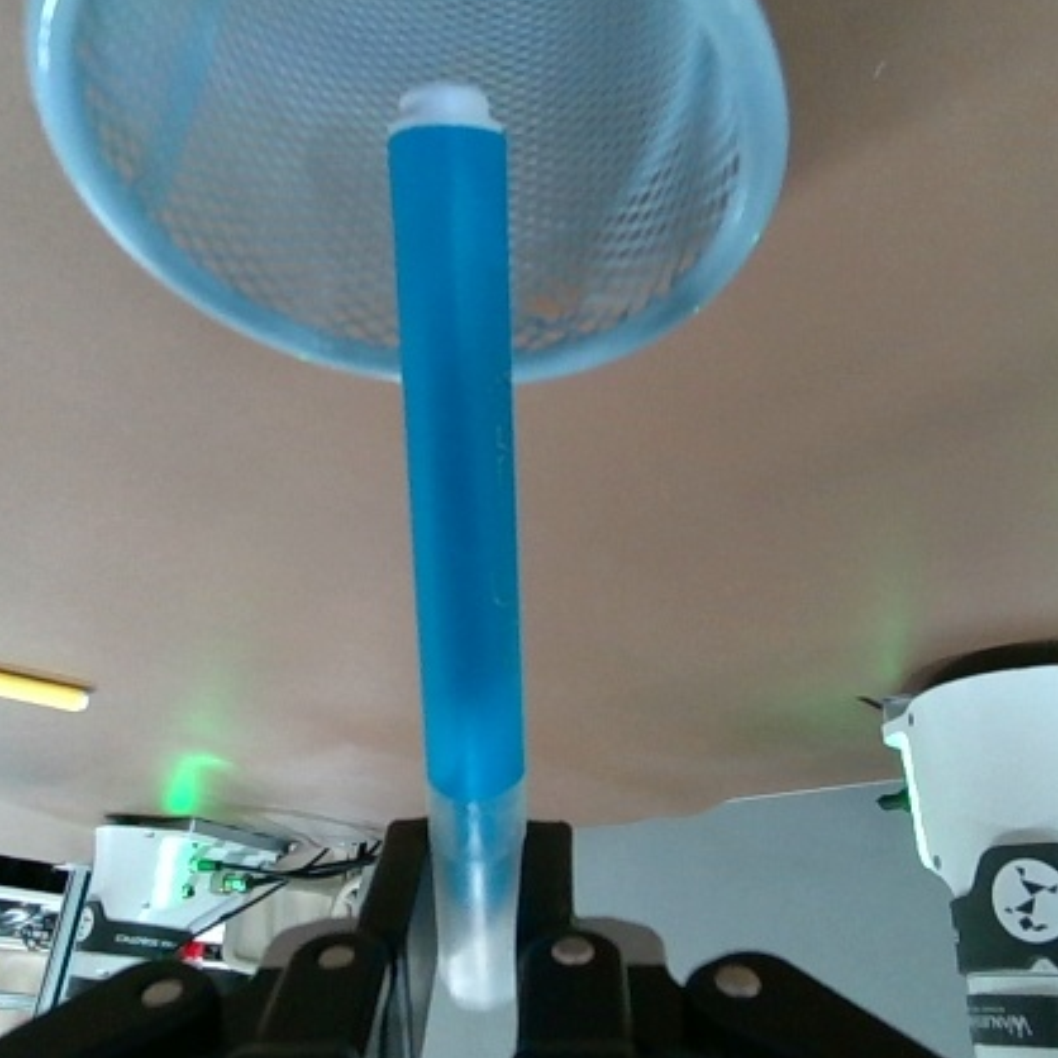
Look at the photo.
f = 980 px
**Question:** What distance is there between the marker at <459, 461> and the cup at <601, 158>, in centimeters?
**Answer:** 6.5

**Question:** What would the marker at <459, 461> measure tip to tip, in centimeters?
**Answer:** 13.9

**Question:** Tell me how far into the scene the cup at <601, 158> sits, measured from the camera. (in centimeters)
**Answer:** 16.4

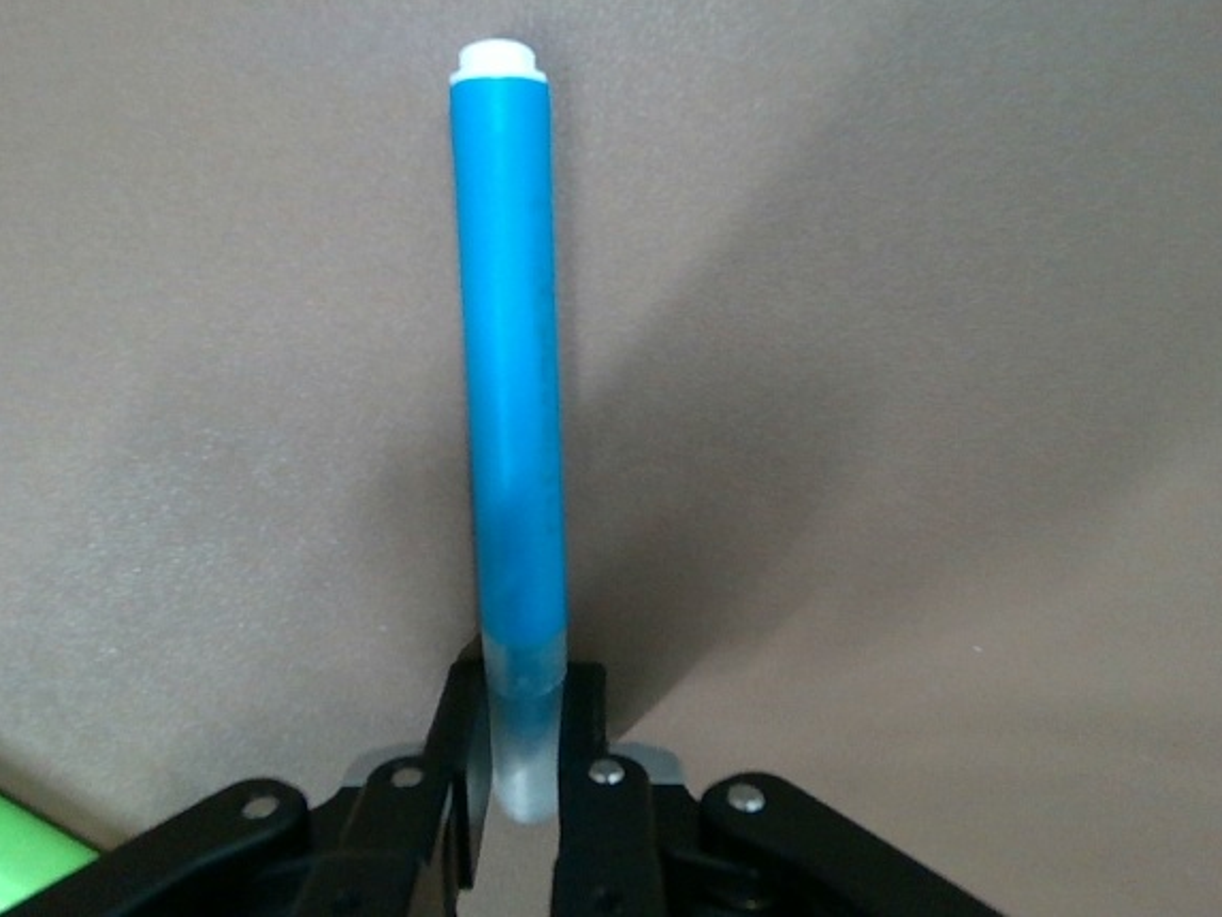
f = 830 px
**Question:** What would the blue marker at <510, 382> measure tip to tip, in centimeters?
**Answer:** 13.8

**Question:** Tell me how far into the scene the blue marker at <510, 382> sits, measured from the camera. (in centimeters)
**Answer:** 13.2

